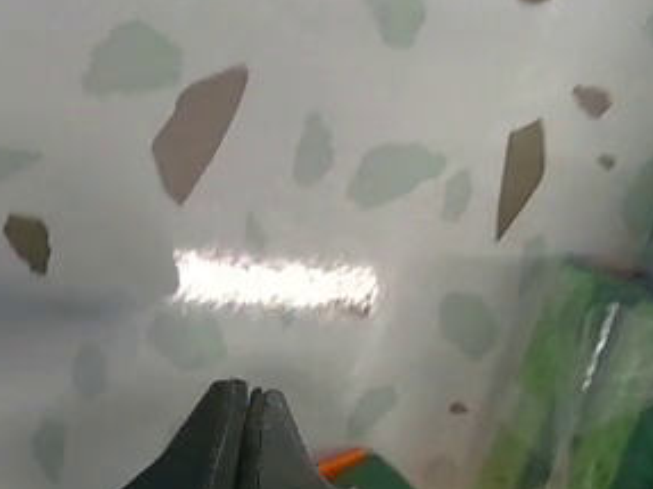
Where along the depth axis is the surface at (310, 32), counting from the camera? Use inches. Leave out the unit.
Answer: 6.5
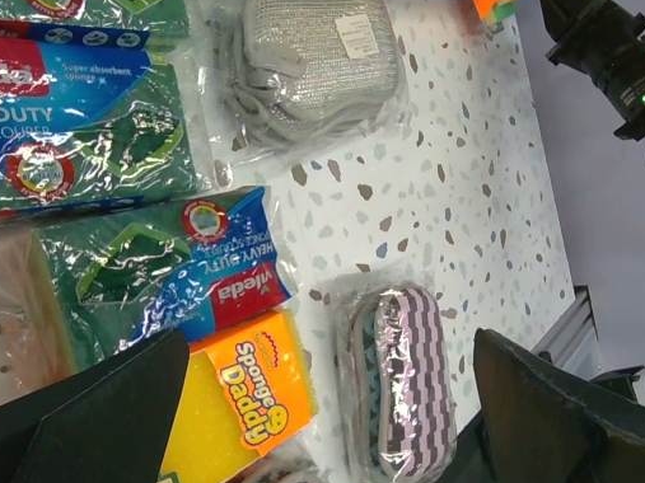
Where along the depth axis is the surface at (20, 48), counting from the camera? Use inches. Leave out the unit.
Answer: 8.5
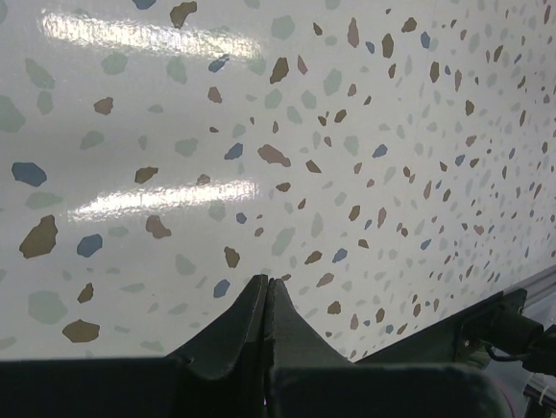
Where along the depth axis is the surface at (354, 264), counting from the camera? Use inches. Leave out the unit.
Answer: 14.3
